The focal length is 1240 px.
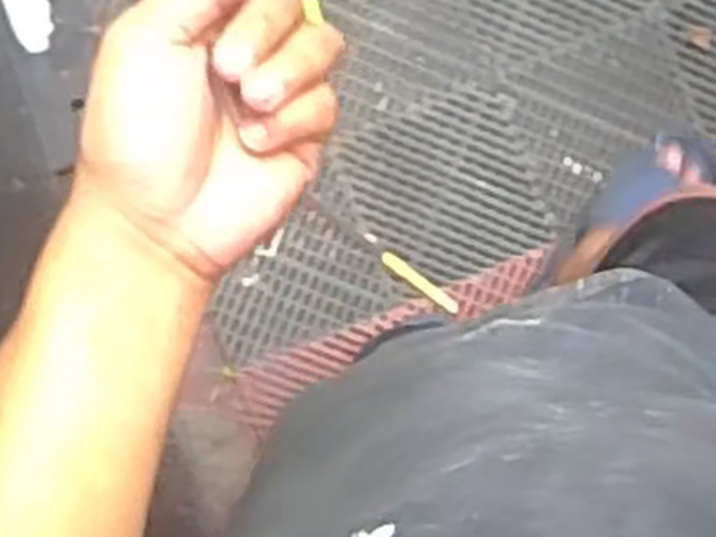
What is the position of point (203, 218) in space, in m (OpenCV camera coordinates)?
(-0.059, -0.019, 0.483)

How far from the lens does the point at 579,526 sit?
38.5 cm

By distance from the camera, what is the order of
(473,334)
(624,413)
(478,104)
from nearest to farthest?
1. (624,413)
2. (473,334)
3. (478,104)

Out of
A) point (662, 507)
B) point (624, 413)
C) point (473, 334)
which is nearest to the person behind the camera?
point (662, 507)

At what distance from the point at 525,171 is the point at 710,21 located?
0.281 meters

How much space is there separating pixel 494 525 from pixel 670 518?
0.181 feet

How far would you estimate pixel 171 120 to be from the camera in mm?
471

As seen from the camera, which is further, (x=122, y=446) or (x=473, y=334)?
(x=473, y=334)

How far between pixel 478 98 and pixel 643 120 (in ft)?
0.640

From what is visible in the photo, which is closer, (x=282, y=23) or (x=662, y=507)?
(x=662, y=507)

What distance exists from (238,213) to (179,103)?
0.049 meters

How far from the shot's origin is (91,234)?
471mm

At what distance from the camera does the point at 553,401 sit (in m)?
0.466

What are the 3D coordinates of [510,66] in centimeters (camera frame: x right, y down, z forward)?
(17.9, -23.6, 144.8)

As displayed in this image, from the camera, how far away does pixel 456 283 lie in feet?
4.797

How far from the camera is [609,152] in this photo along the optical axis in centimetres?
144.9

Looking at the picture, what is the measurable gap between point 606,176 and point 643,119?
81mm

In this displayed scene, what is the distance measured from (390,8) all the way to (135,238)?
102.7 cm

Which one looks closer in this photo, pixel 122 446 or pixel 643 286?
pixel 122 446

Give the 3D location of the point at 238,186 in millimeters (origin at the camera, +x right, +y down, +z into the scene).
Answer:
(-46, -32, 489)

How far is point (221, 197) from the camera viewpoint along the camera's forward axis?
48.6cm

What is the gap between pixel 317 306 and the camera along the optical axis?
1484 mm

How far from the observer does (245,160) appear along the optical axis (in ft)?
1.616
